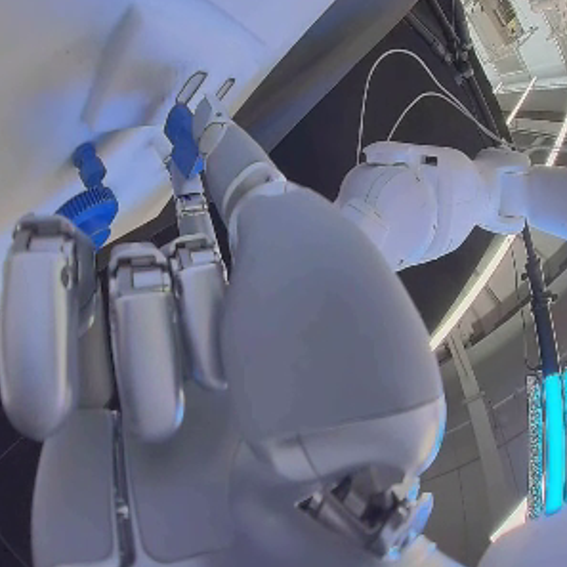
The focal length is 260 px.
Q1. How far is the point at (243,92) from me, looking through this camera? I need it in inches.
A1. 7.7 inches

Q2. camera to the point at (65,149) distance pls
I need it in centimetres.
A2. 8.7 centimetres

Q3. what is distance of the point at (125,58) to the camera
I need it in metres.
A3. 0.071 metres

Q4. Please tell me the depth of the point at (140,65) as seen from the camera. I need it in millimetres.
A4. 81 millimetres

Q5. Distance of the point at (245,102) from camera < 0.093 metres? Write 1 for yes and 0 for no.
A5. 0

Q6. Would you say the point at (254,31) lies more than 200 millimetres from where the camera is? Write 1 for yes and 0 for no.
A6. 0

